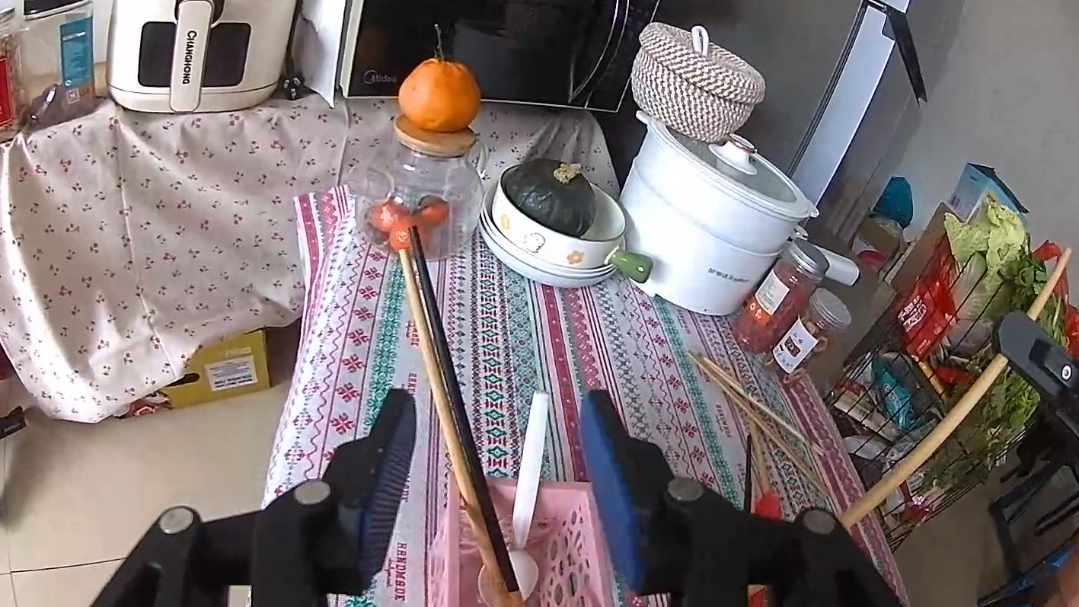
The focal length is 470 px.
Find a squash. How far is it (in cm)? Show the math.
Pixel: (548, 191)
Edges: (501, 179), (595, 206)
Apparent span = √((595 - 501)² + (206 - 179)²) = 98 px
Physical span ≈ 10.4 cm
Depth = focal length · physical span / apparent span = 470 · 10.4 / 98 = 49.9 cm
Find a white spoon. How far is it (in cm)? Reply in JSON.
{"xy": [523, 504], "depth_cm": 21.4}
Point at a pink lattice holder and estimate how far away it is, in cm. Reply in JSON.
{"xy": [565, 542], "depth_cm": 22.7}
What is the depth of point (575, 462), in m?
0.35
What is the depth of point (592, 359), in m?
0.45
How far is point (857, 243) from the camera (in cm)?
211.2
